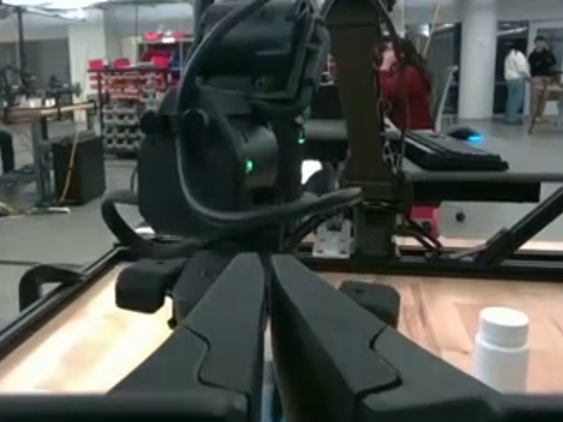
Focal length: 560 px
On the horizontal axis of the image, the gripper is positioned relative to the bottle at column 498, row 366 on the left.
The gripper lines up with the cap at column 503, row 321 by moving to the right.
